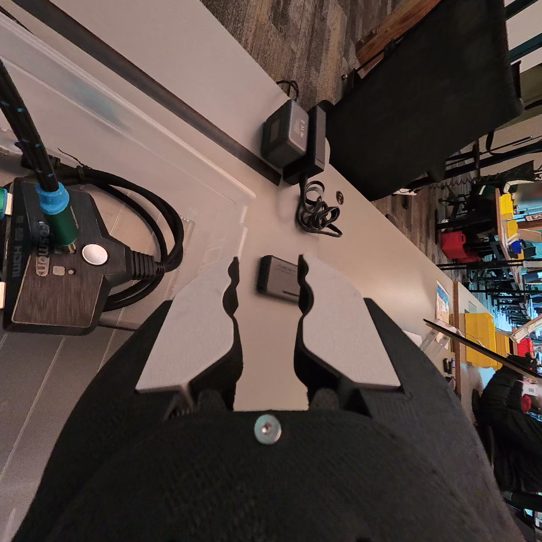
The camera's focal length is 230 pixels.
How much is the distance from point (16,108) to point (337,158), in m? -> 0.728
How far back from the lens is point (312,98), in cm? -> 166.5
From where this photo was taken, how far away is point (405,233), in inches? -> 105.9
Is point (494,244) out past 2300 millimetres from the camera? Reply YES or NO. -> YES
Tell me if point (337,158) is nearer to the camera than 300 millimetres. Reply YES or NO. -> NO
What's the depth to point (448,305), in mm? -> 1176
